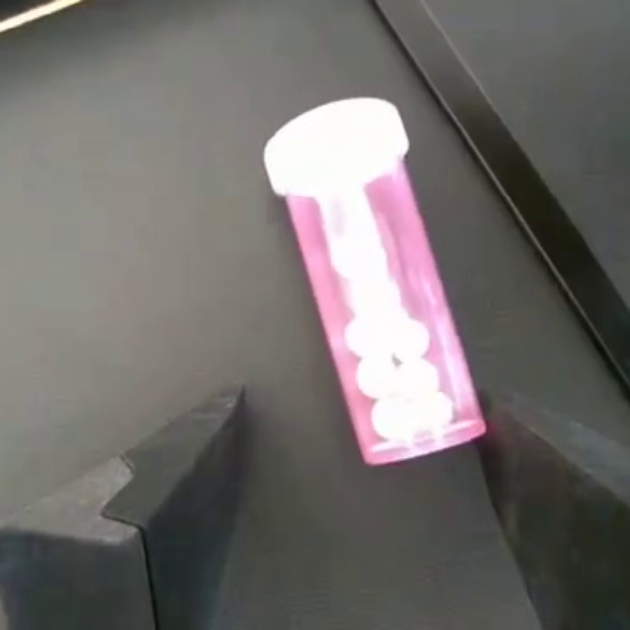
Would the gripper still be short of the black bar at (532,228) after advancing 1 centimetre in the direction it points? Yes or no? Yes
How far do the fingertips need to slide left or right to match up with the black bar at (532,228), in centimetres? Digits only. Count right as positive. 3.9
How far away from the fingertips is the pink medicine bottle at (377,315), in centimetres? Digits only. 2.2
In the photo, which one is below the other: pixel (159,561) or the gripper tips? Pixel (159,561)
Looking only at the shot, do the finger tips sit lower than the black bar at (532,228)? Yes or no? Yes
